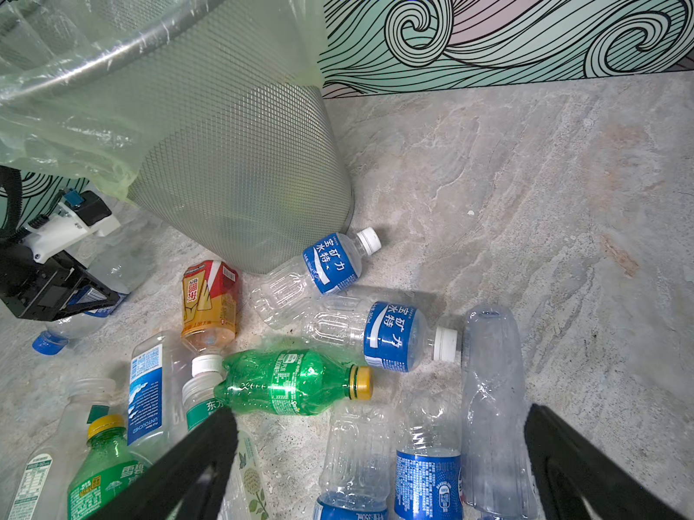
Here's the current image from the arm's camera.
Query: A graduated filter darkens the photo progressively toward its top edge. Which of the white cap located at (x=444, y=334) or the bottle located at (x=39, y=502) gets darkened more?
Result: the white cap
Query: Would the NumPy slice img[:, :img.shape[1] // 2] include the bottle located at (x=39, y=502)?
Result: yes
